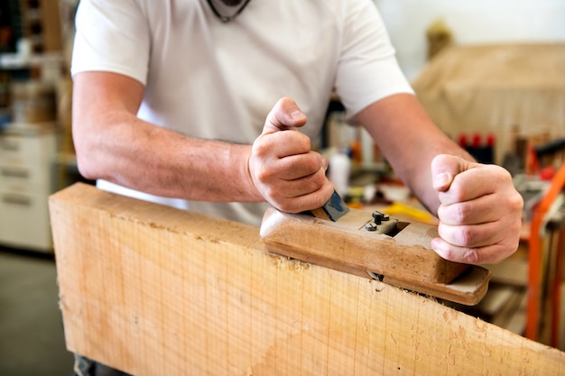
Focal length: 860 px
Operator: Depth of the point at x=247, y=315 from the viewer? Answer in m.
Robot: ~0.92 meters
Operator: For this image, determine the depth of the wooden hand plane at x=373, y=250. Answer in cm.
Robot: ~86 centimeters
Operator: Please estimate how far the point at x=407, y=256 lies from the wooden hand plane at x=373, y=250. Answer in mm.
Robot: ~35 millimeters
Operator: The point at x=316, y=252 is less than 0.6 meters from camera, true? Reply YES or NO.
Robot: NO
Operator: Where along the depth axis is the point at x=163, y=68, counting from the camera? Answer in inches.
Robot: ~50 inches
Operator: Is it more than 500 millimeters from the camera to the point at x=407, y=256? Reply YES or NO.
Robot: YES
